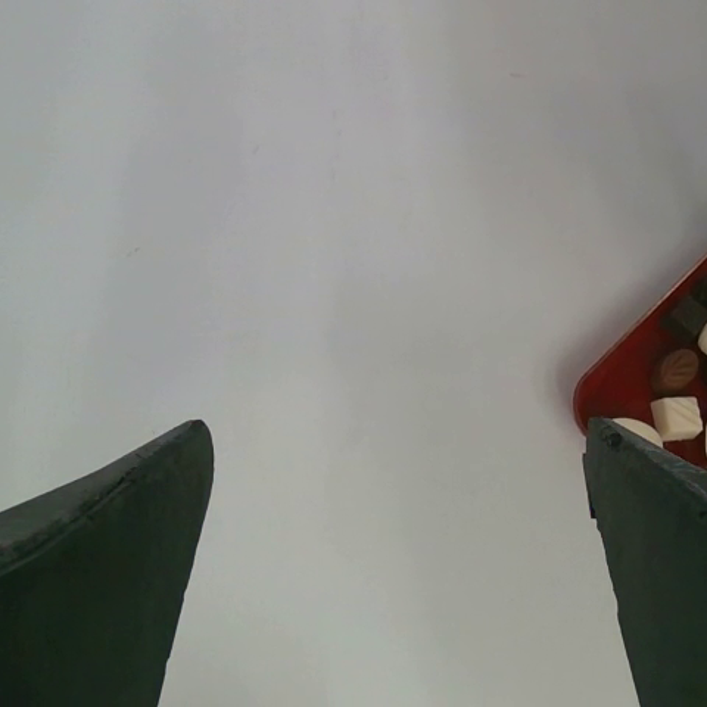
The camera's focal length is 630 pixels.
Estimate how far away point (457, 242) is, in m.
0.450
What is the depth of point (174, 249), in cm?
42.8
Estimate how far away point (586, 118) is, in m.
0.499
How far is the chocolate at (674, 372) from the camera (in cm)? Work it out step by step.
True span: about 3.8 cm
Edges: (655, 391), (695, 352)
Apparent span = sqrt((695 - 655)^2 + (391 - 352)^2) = 56 px
Distance = focal length * true span / apparent span = 630 * 3.8 / 56 = 42.8 cm
